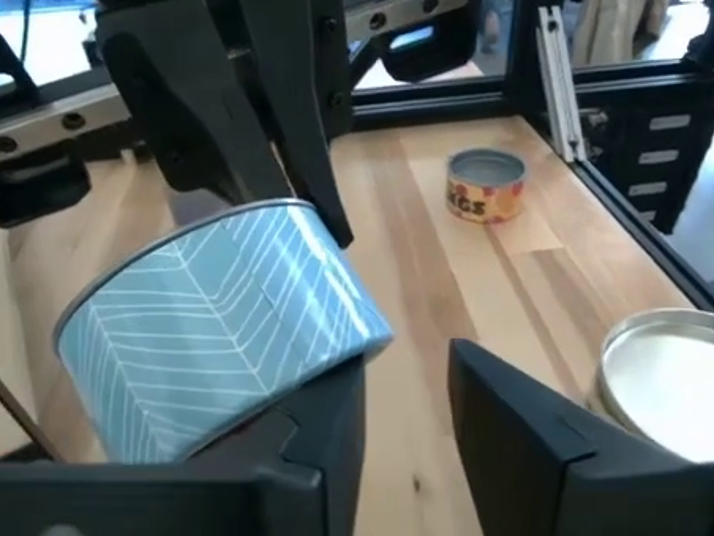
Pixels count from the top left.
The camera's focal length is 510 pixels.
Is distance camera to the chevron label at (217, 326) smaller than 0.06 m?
No.
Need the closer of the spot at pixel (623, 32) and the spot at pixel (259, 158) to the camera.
The spot at pixel (259, 158).
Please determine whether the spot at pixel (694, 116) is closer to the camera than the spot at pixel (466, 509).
No.
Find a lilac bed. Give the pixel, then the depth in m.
No lilac bed in this image.
